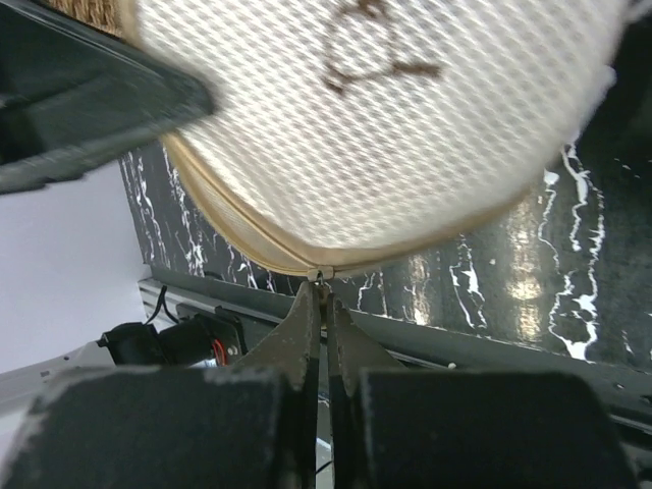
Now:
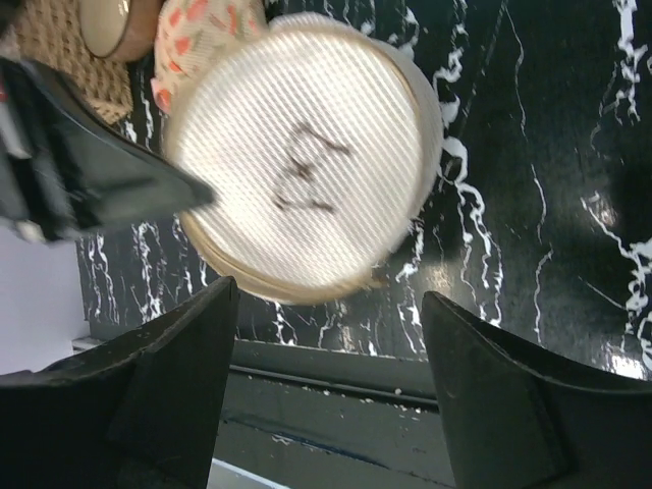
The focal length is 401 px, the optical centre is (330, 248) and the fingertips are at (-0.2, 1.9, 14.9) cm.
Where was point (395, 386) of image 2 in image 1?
[450, 360]
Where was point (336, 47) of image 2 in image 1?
out of view
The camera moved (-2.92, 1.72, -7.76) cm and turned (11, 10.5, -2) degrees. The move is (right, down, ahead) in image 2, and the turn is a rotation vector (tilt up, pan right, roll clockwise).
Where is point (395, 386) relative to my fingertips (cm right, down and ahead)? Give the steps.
Same point in image 1: (450, 360)
Lens distortion: small
Without the rotation = (450, 360) rotated by (-11, -10.5, 2) degrees = (374, 446)
Shift in y = 446 - 386 = 60 px
Pixels from centre = 446 - 248 = 198 px
Depth = (focal length × move down - pixels from centre × move ahead) / shift = (401 × 1.72 - 198 × (-7.76)) / 60 = (689.72 - (-1536.48)) / 60 = 2226.2 / 60 = 37.1 cm
Right of the camera = (x - centre x) × depth / focal length = (395 - 330) × 37.1 / 401 = 6.0 cm
Down from the camera = (y - centre y) × depth / focal length = (386 - 248) × 37.1 / 401 = 12.8 cm
From the fingertips = (right, down, depth) - fingertips = (6.0, 12.8, 37.1) - (-0.2, 1.9, 14.9) = (6.2, 10.9, 22.2) cm
Between the fingers? no
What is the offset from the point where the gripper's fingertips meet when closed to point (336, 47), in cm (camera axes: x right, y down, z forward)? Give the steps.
Same point in image 1: out of view, so can't triangulate
Depth by eye ≈ 23.0 cm
Right of the camera ≈ 0.4 cm
Down from the camera ≈ -11.7 cm
From the fingertips = (right, down, depth) - fingertips = (0.4, -11.7, 23.0) - (-0.2, 1.9, 14.9) = (0.6, -13.6, 8.1) cm
Between the fingers? no
